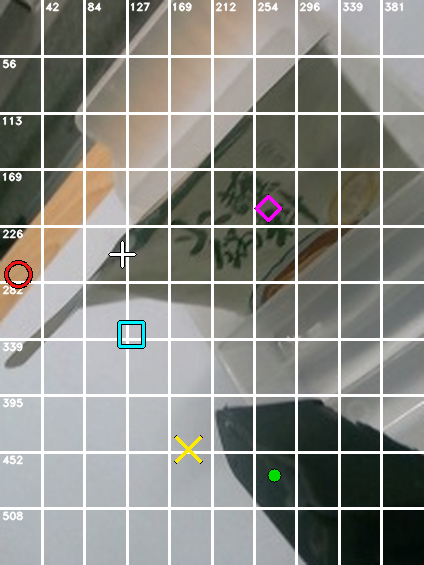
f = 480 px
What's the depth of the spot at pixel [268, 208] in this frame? around 7.4 inches
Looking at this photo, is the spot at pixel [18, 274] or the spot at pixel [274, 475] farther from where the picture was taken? the spot at pixel [18, 274]
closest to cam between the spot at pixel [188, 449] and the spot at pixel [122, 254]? the spot at pixel [122, 254]
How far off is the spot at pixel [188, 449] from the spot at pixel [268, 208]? around 7.6 inches
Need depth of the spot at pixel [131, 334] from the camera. around 13.7 inches
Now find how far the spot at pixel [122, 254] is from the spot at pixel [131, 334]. around 7.3 inches
